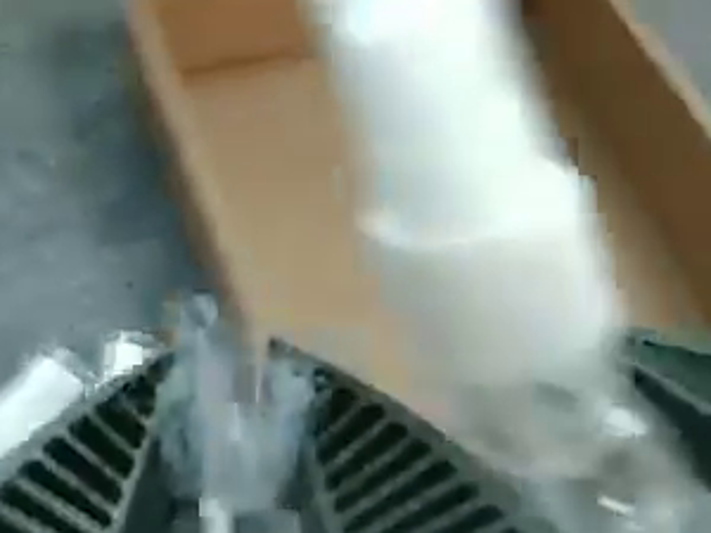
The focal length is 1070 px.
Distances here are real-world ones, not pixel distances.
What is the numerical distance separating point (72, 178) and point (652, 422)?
22.2 cm

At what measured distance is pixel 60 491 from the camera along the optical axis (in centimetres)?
10.3

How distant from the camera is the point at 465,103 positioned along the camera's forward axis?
11.0 centimetres

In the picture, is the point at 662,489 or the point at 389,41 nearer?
the point at 389,41

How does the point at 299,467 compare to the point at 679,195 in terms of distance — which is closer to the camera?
the point at 299,467

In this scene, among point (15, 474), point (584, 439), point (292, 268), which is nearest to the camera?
point (15, 474)

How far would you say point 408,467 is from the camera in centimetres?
10.3

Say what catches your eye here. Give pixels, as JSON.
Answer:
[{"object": "box", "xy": [188, 119]}]

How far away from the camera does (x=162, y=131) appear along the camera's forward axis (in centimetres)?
31.7

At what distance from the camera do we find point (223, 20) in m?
0.33

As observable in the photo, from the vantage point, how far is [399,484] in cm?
9.9

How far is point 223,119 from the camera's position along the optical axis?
1.127 ft

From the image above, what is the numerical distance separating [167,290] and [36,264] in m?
0.04

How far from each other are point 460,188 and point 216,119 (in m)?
0.24

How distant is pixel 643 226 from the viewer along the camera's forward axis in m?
0.35

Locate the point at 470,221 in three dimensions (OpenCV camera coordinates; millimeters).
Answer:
(12, -5, 112)

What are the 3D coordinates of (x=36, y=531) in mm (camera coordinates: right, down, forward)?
(-28, 24, 95)

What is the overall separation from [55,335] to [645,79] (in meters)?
0.20
